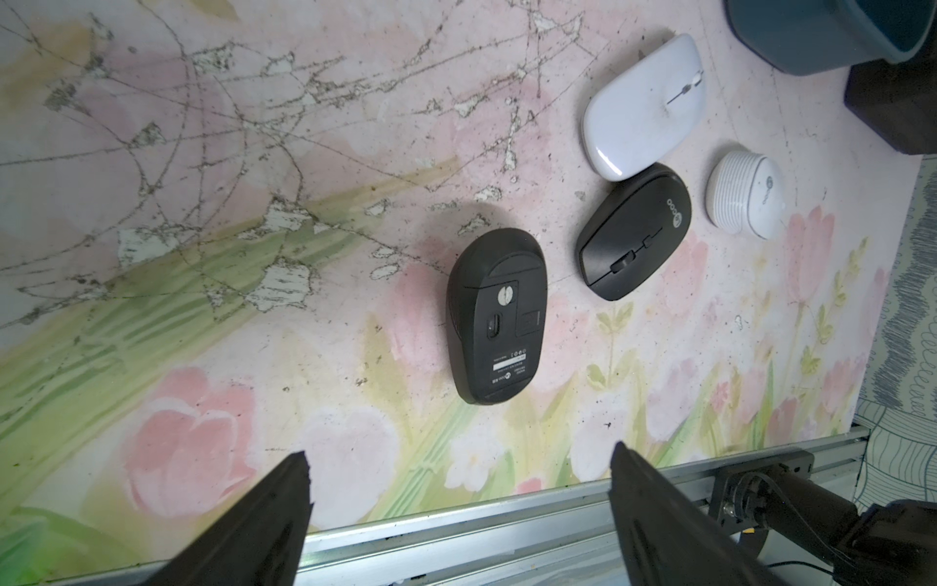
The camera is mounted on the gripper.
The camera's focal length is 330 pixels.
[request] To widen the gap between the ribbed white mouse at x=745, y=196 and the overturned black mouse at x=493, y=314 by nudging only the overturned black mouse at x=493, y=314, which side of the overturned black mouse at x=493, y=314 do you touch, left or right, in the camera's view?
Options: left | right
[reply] right
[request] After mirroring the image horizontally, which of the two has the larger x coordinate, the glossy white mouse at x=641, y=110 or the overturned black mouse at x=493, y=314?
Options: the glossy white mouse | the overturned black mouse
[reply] the overturned black mouse
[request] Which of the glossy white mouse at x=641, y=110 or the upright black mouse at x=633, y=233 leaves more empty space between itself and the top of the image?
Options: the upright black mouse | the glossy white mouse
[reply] the upright black mouse
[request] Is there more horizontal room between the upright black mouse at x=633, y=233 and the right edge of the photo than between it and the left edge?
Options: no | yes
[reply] no
